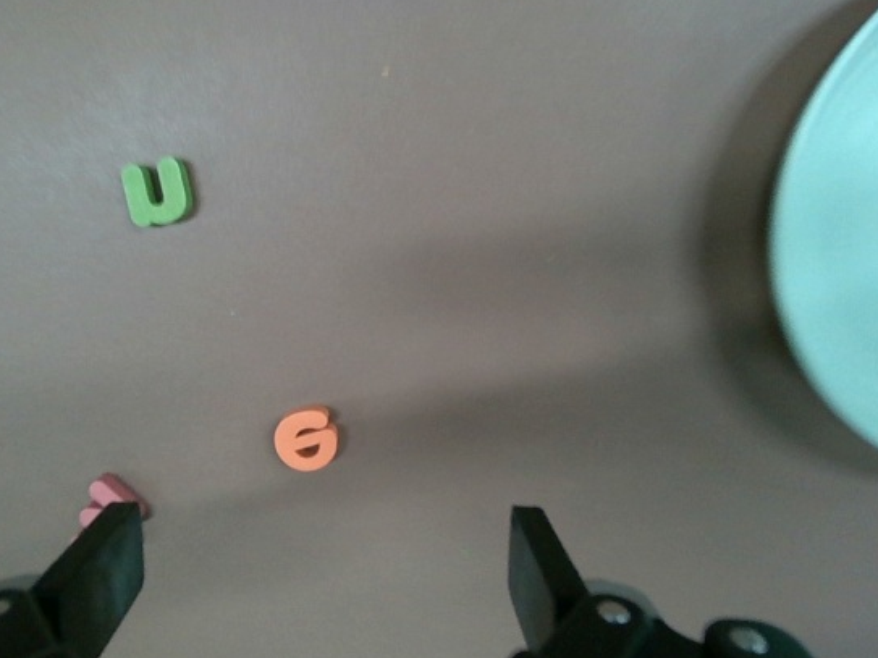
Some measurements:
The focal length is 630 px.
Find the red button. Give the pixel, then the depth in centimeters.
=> I don't see any red button in this image.
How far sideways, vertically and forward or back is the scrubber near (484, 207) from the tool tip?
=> I don't see a scrubber.
